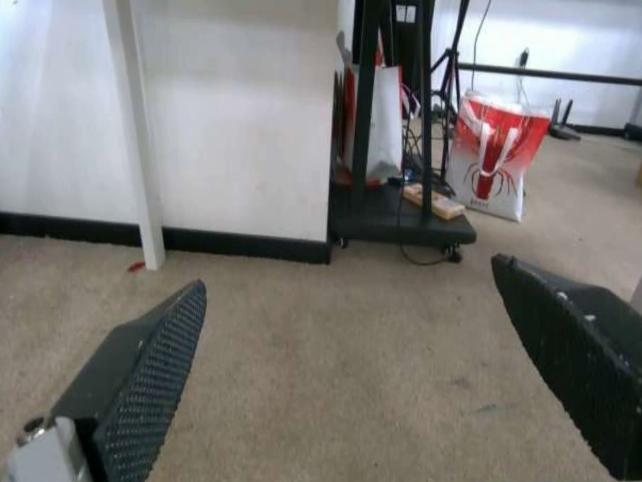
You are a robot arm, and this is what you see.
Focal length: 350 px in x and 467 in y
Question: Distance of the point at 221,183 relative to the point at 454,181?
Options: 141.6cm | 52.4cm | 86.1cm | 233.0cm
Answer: 86.1cm

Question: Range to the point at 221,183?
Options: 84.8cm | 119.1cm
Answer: 84.8cm

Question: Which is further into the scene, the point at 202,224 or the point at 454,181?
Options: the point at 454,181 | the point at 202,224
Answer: the point at 454,181

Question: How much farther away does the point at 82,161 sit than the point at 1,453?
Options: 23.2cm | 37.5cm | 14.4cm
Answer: 37.5cm

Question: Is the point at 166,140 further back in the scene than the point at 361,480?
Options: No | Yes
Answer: Yes

